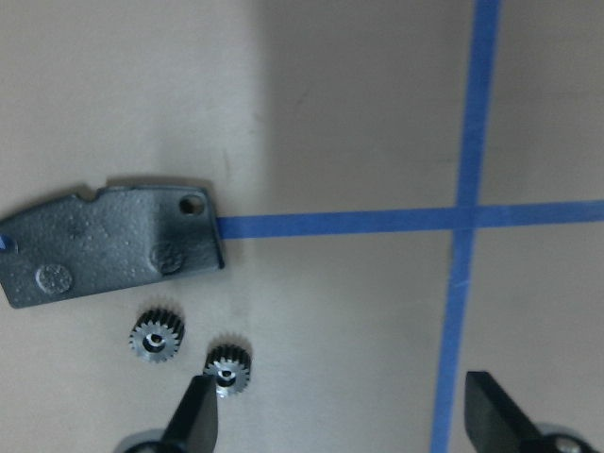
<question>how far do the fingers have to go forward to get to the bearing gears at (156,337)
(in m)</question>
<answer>0.032m.</answer>
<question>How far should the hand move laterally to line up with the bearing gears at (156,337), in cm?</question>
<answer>Left 7.8cm.</answer>
